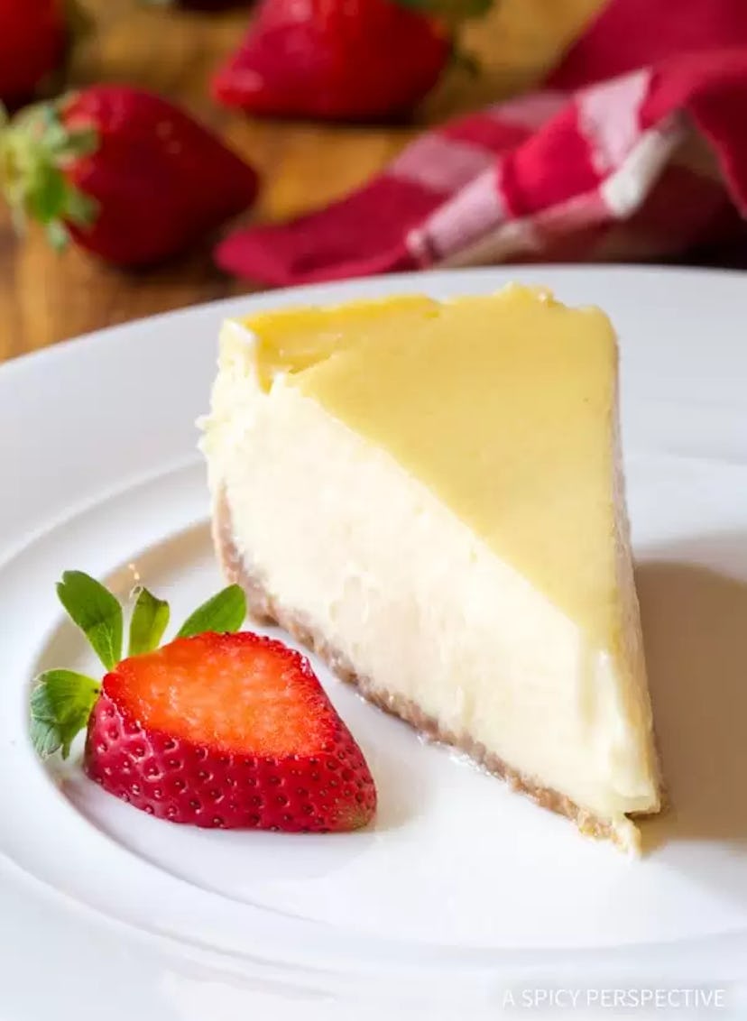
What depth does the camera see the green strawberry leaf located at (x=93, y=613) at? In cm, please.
34.0 cm.
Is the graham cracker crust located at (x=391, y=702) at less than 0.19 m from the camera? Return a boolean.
False
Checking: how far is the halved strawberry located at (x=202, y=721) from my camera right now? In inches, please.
12.9 in.
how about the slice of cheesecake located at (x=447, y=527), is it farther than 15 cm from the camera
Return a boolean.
True
